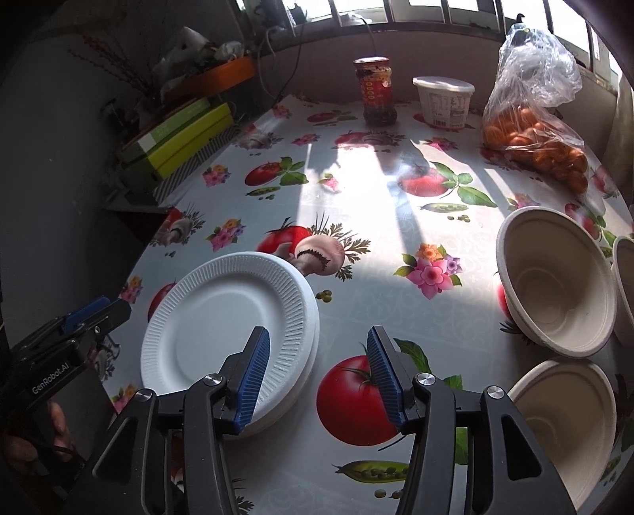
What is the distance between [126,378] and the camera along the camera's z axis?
0.206 meters

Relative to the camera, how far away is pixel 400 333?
0.569 ft

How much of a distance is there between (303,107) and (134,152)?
1.478 ft

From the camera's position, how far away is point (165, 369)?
0.177m

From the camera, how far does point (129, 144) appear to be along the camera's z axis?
0.423m

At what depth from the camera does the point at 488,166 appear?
26.3 cm

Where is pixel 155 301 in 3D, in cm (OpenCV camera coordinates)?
(-20.9, 4.2, 26.7)

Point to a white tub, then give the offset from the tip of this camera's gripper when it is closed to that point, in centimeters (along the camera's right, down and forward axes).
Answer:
(444,101), offset (21.9, -32.5, 17.3)

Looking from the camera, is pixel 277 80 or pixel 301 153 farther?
pixel 277 80

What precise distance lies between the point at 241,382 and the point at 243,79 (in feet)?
2.505

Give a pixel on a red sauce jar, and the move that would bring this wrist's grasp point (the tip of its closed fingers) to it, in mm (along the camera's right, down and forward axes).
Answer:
(375,91), offset (103, -352, 211)

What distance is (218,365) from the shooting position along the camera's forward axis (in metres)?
0.184

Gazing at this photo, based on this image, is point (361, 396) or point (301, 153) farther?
point (301, 153)

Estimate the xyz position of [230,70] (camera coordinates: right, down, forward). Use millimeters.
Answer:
(-235, -544, 469)

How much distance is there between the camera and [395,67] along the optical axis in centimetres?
42.6

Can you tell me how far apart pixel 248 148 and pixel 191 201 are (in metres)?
0.168

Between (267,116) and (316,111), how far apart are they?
5.13 inches

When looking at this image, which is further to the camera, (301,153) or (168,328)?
(301,153)

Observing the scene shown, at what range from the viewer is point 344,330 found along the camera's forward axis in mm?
187
